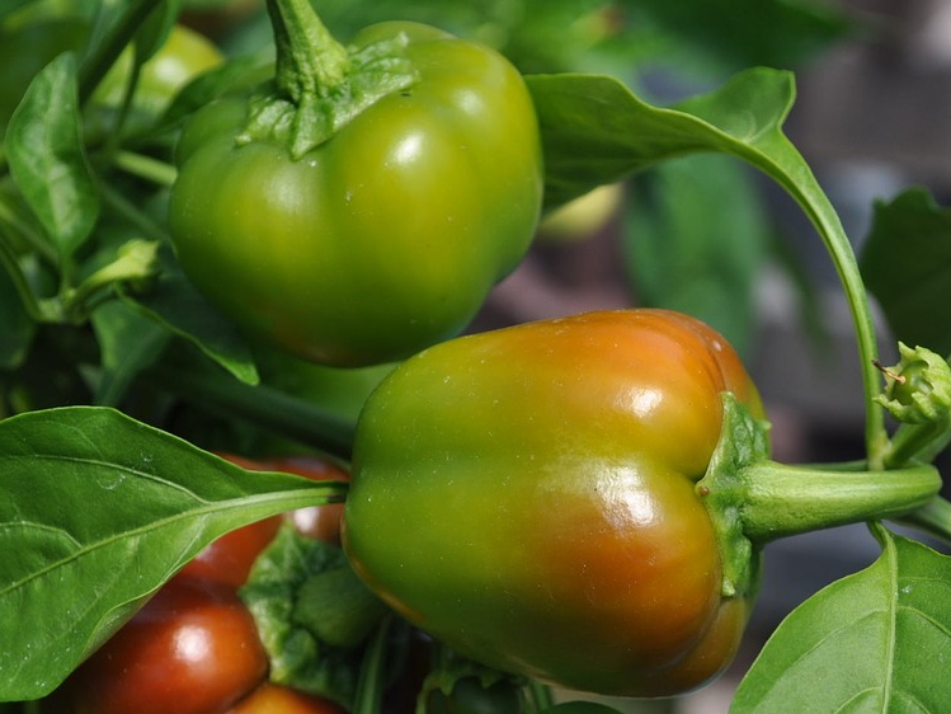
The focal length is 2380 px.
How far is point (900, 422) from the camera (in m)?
0.379
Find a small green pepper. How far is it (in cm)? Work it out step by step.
Location: (587, 497)
Edge pixels: (353, 492), (923, 501)
Apparent size = sqrt((923 - 353)**2 + (501 - 492)**2) = 570 px
True size ~ 9.1 cm
Distance = focal length * true size / apparent size = 2380 * 9.1 / 570 = 38.0 cm
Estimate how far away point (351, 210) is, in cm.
40.1
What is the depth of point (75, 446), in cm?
38.0
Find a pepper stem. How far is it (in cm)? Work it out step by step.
Location: (790, 497)
Edge pixels: (698, 497), (936, 489)
Apparent size = sqrt((936 - 698)**2 + (497 - 489)**2) = 238 px
True size ~ 3.8 cm
Distance = focal length * true size / apparent size = 2380 * 3.8 / 238 = 38.0 cm
